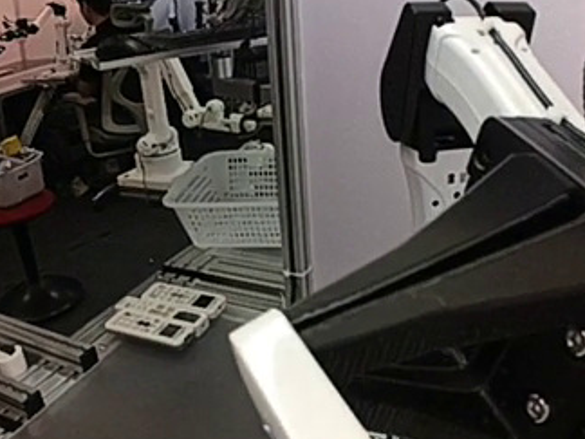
(1) Between pixel 232,205 and pixel 529,427, which is further from where the shot was taken?
Solution: pixel 232,205
(2) need distance pixel 257,302 to pixel 44,65
I need it in inches. Digits only.
Solution: 123.1
(3) What's the depth to pixel 176,199? I need it in inches. Digits only.
Solution: 43.7
(4) Need to know how much deeper pixel 44,65 is than pixel 257,302. I need it in inches. Digits only.
Solution: 100.9
(5) How much distance separates the camera from pixel 64,125? I need it in inches. Digits only.
Solution: 134.9
(6) Estimate how far pixel 64,125 lies from pixel 217,387 in the physical scene. I need it in inches. Digits only.
Solution: 119.7
